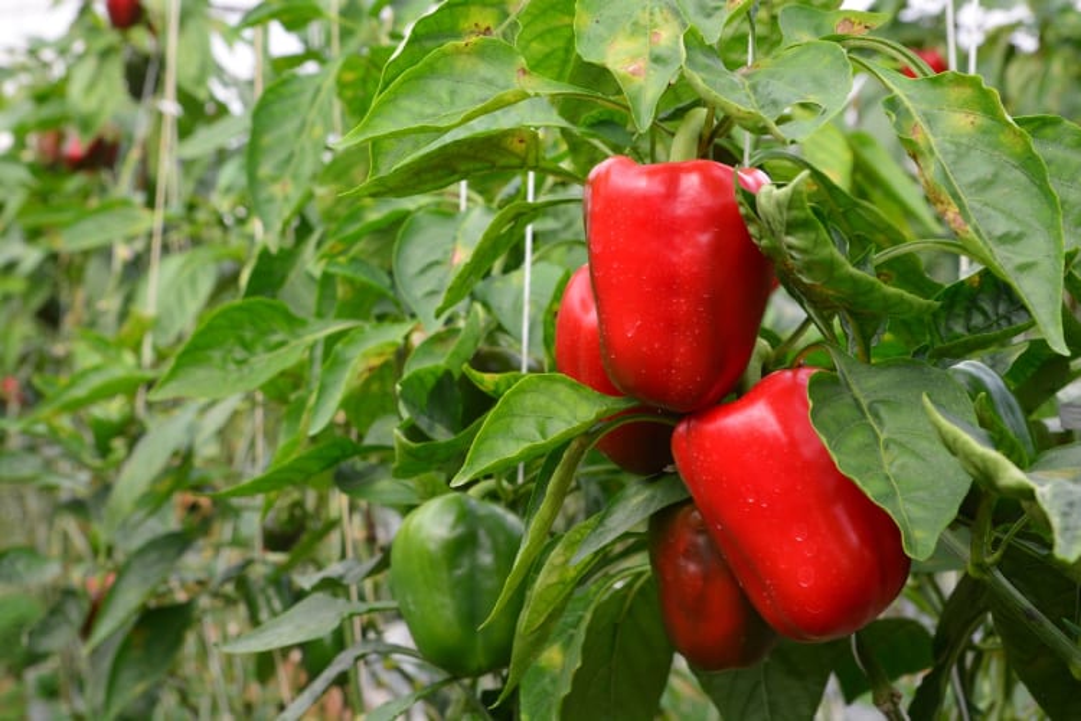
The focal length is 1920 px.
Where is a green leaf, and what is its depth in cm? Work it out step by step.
Location: (986, 185)
Opposite edges: (923, 78), (1067, 352)
Size in the image = √((1067 − 923)² + (352 − 78)²) = 310 px
Actual size ≈ 12.5 cm
Depth = focal length × actual size ÷ size in the image = 1920 × 12.5 ÷ 310 = 77.4 cm
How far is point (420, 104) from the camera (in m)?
0.835
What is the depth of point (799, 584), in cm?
80.4
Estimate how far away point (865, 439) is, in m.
0.777
